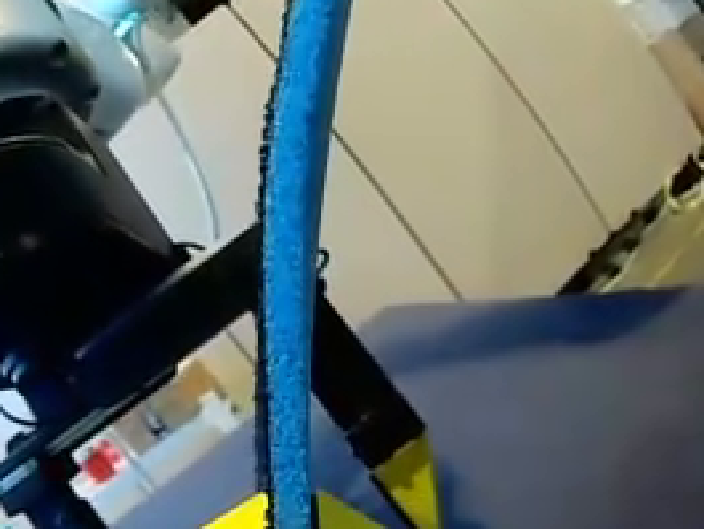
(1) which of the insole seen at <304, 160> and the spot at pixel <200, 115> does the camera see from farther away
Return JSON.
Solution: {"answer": "spot at pixel <200, 115>"}
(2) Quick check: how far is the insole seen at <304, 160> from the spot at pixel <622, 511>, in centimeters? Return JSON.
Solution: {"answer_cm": 25.2}
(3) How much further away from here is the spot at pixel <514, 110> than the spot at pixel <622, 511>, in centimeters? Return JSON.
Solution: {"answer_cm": 209.9}
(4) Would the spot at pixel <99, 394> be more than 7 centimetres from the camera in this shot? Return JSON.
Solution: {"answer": true}
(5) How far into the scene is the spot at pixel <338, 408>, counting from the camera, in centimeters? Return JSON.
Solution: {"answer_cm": 15.6}
